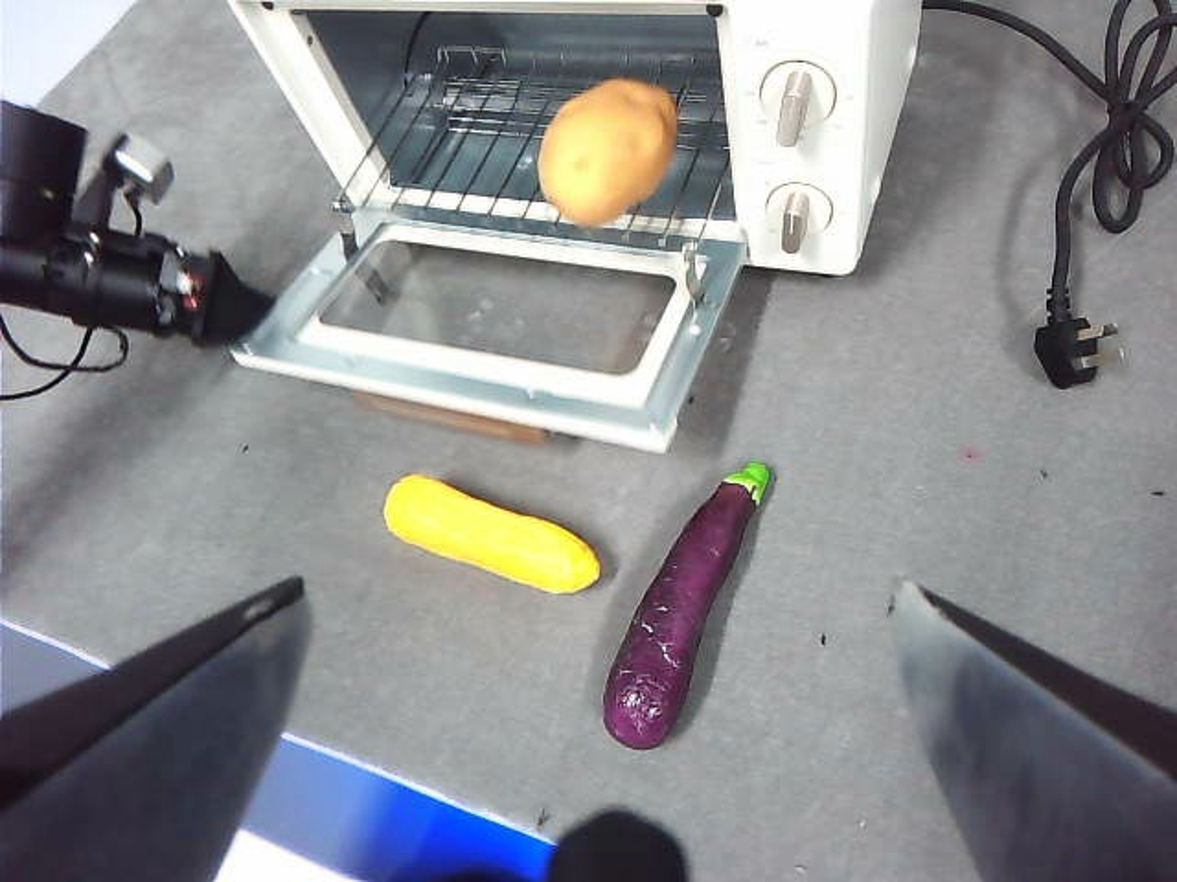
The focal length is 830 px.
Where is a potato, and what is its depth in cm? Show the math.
Pixel: (609, 151)
Edges: (544, 197), (673, 99)
Size in the image = sqrt((673 - 544)^2 + (197 - 99)^2) = 162 px
Real size: about 9.1 cm
Distance = focal length * real size / size in the image = 830 * 9.1 / 162 = 46.6 cm
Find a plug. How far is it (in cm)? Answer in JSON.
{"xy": [1078, 344], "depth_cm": 44.0}
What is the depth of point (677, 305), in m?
0.48
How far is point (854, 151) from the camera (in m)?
0.42
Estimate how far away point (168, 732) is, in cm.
9.2
